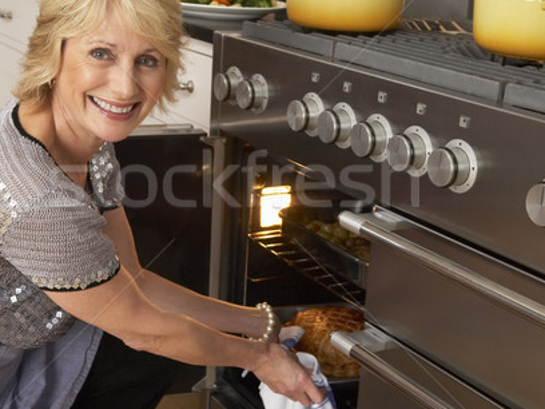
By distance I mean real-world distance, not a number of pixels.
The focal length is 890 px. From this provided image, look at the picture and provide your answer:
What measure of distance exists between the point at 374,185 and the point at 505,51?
0.27 meters

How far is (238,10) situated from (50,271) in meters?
1.01

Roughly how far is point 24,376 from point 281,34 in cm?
73

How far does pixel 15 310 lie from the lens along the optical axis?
135 cm

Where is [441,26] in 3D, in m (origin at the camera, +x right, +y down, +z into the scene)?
(0.34, -0.35, 1.78)

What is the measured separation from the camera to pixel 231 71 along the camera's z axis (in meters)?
1.64

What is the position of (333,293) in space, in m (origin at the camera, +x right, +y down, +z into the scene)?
(0.11, 0.16, 1.64)

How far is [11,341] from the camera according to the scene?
4.48 ft

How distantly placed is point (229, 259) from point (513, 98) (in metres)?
0.80

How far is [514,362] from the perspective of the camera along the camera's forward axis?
1.15m

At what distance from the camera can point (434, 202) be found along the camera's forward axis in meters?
1.23

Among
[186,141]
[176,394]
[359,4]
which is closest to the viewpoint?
[359,4]

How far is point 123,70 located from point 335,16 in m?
0.41

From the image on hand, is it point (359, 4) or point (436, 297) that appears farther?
point (359, 4)

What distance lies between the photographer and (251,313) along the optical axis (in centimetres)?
161

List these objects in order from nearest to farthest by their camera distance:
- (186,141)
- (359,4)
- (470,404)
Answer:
1. (470,404)
2. (359,4)
3. (186,141)

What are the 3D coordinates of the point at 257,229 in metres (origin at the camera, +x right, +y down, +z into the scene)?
(-0.03, 0.05, 1.74)

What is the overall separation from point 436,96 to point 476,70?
0.08 meters

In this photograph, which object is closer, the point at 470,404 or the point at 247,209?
the point at 470,404

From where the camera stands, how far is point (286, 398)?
1.52 m

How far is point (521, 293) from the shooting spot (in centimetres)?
112

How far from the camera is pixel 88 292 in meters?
1.22
